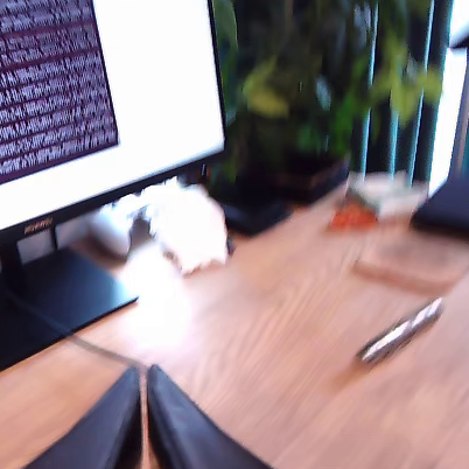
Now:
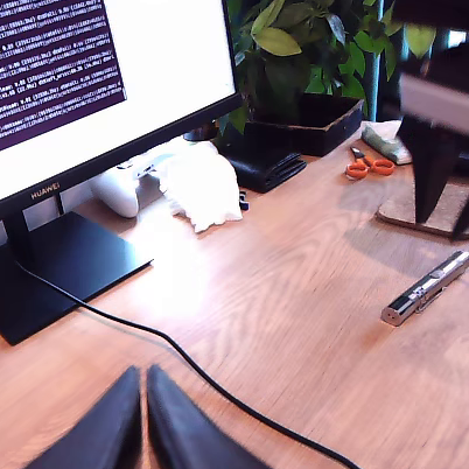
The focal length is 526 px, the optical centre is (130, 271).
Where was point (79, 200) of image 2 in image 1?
[74, 237]
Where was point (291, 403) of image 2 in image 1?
[262, 437]
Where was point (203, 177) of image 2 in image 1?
[192, 221]
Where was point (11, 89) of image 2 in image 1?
[11, 129]
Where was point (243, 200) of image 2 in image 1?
[229, 243]
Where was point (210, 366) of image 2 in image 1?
hidden
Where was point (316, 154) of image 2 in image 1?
[302, 205]
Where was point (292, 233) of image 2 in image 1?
[274, 277]
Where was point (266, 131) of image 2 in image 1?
[255, 180]
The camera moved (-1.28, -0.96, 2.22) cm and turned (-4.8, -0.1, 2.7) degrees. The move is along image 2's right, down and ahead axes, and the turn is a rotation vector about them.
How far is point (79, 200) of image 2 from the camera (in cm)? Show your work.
Same point in image 1: (74, 237)
Lens distortion: small
With the camera's turn undone = (74, 237) rotated by (4.8, 0.1, -2.7) degrees = (72, 195)
Shift in x = 72 - 79 = -7 px, too small to triangulate
Depth ~ 74.0 cm
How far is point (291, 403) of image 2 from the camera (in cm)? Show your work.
Same point in image 1: (262, 437)
Lens distortion: small
With the camera's turn undone = (262, 437) rotated by (4.8, 0.1, -2.7) degrees = (267, 384)
Shift in x = 267 - 291 = -24 px
Pixels from centre = 267 - 130 = 137 px
Depth = (focal length * move right - pixels from centre * move ahead) / shift = (526 * (-1.28) - 137 * 2.22) / (-24) = (-673.28 - 304.14) / (-24) = -977.42 / (-24) = 40.7 cm
